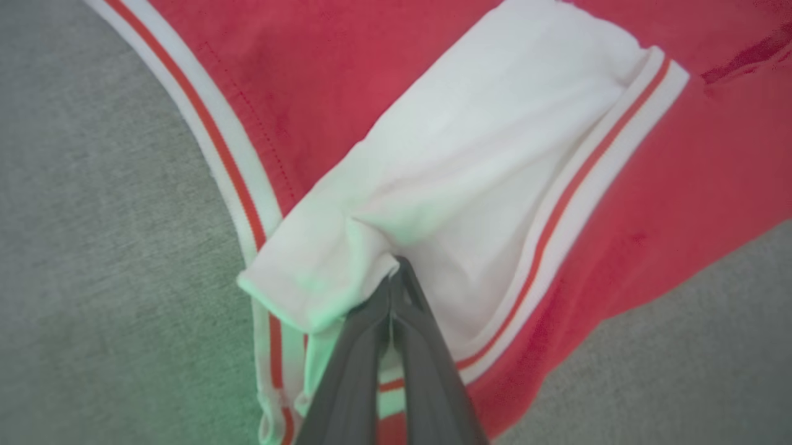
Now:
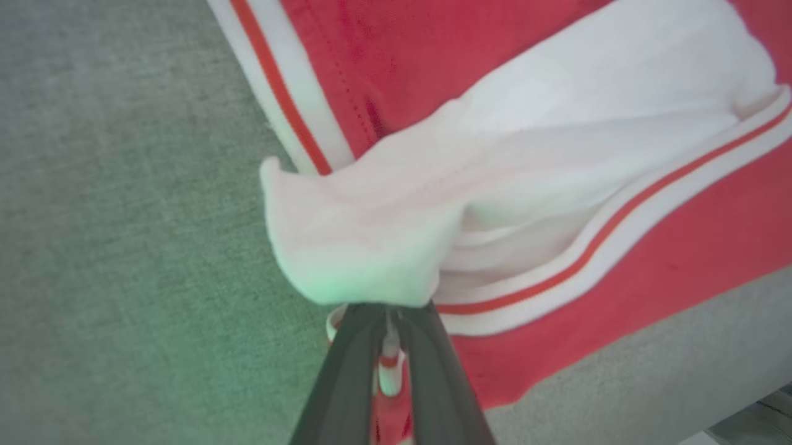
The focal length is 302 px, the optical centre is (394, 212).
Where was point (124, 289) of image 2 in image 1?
[112, 319]
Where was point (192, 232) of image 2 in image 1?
[165, 263]
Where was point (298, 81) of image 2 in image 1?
[235, 134]
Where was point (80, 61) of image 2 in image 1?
[91, 150]
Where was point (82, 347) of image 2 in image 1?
[78, 378]
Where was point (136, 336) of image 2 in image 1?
[120, 364]
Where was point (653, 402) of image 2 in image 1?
[703, 415]
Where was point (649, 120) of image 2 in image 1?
[539, 104]
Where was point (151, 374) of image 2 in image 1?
[132, 403]
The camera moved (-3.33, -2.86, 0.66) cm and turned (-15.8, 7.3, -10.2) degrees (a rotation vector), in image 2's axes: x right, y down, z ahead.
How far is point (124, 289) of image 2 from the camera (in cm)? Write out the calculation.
Same point in image 1: (112, 319)
Lens distortion: too large to triangulate
Depth ≈ 7.9 cm
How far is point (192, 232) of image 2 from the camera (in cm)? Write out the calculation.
Same point in image 1: (165, 263)
Lens distortion: small
Corrected for the turn = (165, 263) rotated by (15.8, -7.3, 10.2) degrees = (96, 130)
Parallax in y = 130 - 232 = -102 px
Pixels from centre = 130 - 212 = -82 px
Depth = (focal length · move down - pixels from centre · move ahead) / parallax = (302 · (-2.86) - (-82) · 0.66) / (-102) = (-863.72 - (-54.12)) / (-102) = -809.6 / (-102) = 7.9 cm
